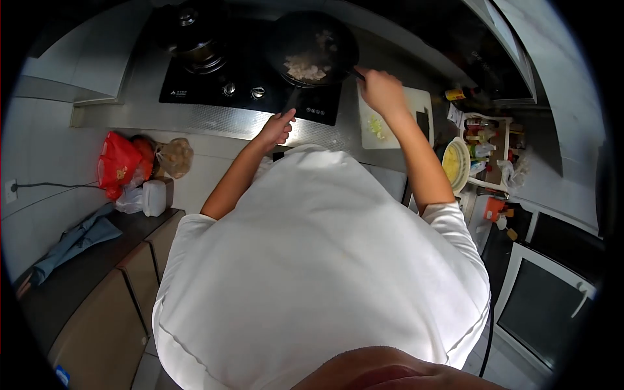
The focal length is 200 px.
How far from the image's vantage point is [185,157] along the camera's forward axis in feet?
4.102

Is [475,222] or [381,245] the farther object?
[475,222]

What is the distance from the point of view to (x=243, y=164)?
0.443 metres

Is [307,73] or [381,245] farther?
[307,73]

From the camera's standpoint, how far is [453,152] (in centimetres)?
80.8

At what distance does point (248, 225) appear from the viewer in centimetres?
27.9

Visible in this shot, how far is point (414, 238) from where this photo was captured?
23.3 centimetres

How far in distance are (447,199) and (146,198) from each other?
1518mm

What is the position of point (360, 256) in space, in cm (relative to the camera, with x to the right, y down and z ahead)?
(6.5, 7.7, 22.2)

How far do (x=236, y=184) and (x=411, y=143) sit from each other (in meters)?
0.381

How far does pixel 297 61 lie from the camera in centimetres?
57.9

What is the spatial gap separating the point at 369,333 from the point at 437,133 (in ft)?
3.257

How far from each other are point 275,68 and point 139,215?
1.315m

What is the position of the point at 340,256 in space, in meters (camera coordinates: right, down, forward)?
(0.041, 0.077, 0.225)

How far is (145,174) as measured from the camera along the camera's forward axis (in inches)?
40.71

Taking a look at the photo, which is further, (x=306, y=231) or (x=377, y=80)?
(x=377, y=80)

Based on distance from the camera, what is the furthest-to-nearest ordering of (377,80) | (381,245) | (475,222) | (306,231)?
(475,222) → (377,80) → (306,231) → (381,245)

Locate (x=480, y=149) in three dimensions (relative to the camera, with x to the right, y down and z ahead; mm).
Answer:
(915, -217, 726)

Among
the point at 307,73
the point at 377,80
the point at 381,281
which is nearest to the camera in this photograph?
the point at 381,281

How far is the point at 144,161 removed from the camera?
103.6cm

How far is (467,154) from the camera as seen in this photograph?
0.758 m

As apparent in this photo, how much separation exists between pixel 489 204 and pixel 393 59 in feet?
3.317

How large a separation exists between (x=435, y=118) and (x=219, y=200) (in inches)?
39.51
